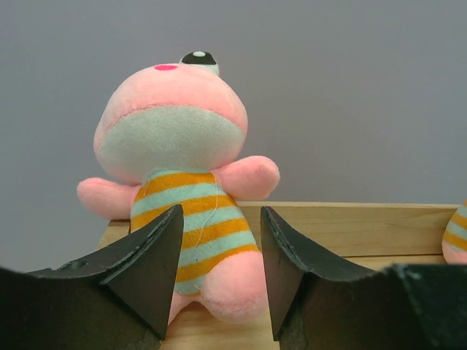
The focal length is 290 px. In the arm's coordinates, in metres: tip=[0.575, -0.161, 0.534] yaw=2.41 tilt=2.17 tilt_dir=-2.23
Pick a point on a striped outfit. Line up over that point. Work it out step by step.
Striped outfit: at (217, 233)
Going straight down, the gripper lands at: (214, 275)
Error right in the picture ~ -0.002 m
Error up in the picture ~ 0.019 m
Picture right, in the arm's axes = (cos(yaw), sin(yaw)) = (cos(2.41), sin(2.41)) = (-0.744, 0.668)
Picture up, in the arm's axes = (-sin(yaw), cos(yaw)) = (-0.668, -0.744)
Move = error right * picture right + error up * picture up = -0.002 * (-0.744, 0.668) + 0.019 * (-0.668, -0.744) = (-0.011, -0.015) m
New position = tip + move = (0.575, -0.161) + (-0.011, -0.015) = (0.564, -0.176) m
Distance to move = sqrt((-0.011)**2 + (-0.015)**2) = 0.019 m
Lined up to begin with (within 0.02 m)? 0.019 < 0.02, so yes
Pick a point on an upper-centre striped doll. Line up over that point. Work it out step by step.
Upper-centre striped doll: at (171, 131)
Going straight down, the gripper lands at: (214, 275)
Error right in the picture ~ -0.037 m
Error up in the picture ~ 0.037 m
Picture right, in the arm's axes = (cos(yaw), sin(yaw)) = (cos(2.41), sin(2.41)) = (-0.744, 0.668)
Picture up, in the arm's axes = (-sin(yaw), cos(yaw)) = (-0.668, -0.744)
Move = error right * picture right + error up * picture up = -0.037 * (-0.744, 0.668) + 0.037 * (-0.668, -0.744) = (0.003, -0.052) m
New position = tip + move = (0.575, -0.161) + (0.003, -0.052) = (0.578, -0.213) m
Distance to move = sqrt(0.003**2 + (-0.052)**2) = 0.052 m
Lined up to begin with (within 0.02 m)? 0.052 >= 0.02, so no
